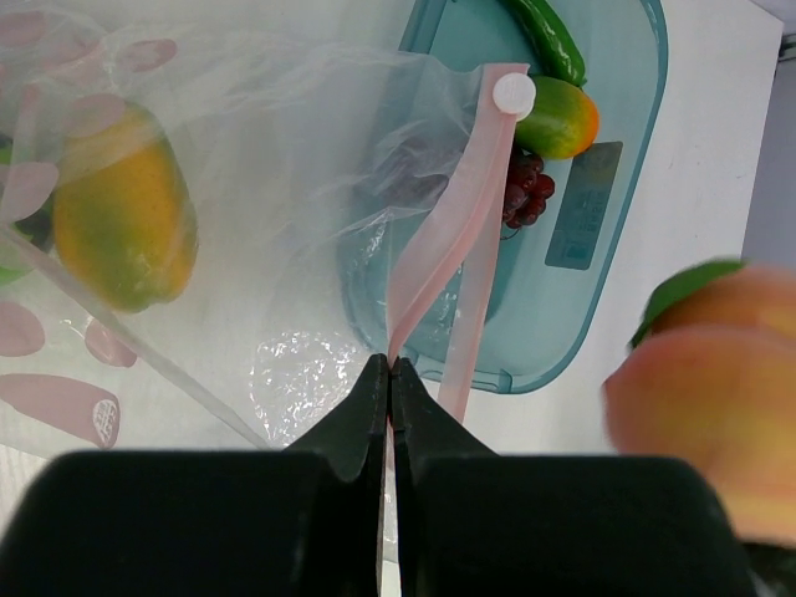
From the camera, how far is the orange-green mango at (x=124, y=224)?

Measured from the camera, the orange-green mango at (x=124, y=224) is 11.3 inches away.

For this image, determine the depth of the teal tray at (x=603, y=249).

Measured from the camera, the teal tray at (x=603, y=249) is 17.3 inches away.

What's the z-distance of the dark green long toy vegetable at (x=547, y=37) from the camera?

As far as I can tell, the dark green long toy vegetable at (x=547, y=37) is 16.8 inches from the camera.

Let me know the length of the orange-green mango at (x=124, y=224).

At full length, the orange-green mango at (x=124, y=224) measures close to 4.7 inches.

